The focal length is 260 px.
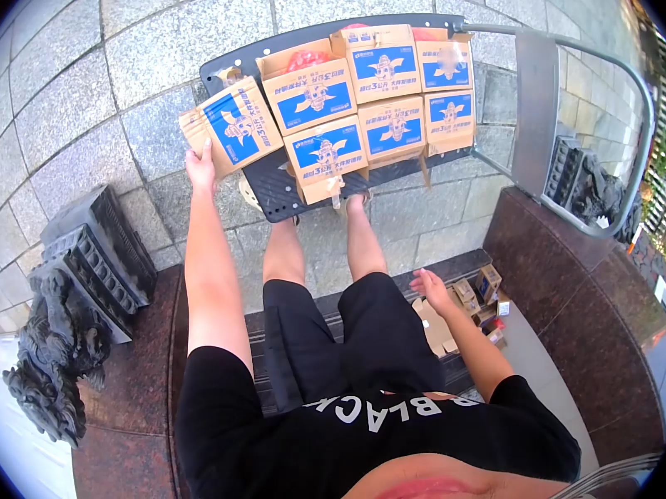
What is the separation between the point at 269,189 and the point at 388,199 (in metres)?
0.61

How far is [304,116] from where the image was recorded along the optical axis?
55.6cm

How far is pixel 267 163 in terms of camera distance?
2.299 ft

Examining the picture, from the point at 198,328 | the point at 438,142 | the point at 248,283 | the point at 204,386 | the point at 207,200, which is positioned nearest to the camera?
the point at 204,386

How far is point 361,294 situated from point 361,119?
469 mm

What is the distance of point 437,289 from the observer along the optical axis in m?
0.59

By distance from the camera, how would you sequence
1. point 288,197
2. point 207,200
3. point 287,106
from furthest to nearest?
1. point 288,197
2. point 287,106
3. point 207,200

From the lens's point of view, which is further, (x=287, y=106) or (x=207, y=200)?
(x=287, y=106)

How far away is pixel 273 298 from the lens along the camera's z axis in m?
0.60

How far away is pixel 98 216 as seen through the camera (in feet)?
1.95

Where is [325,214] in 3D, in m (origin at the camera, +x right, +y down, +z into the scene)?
(-0.031, -0.152, 1.125)

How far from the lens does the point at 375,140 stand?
0.65 m

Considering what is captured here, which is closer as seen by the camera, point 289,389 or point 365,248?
point 289,389

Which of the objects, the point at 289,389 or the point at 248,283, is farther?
the point at 248,283

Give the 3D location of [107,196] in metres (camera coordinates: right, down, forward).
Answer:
(-0.843, -0.194, 0.668)

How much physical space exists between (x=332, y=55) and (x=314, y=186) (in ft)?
1.21

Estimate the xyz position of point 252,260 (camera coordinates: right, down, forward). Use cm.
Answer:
(-38.1, 5.4, 117.7)

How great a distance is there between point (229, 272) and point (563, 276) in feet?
5.02

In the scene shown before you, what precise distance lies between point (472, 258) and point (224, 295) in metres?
1.70

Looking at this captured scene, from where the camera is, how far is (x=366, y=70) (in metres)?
0.51

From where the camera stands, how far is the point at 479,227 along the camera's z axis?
1.53 m

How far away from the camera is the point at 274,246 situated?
2.541ft

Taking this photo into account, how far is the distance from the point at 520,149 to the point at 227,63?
2.764ft
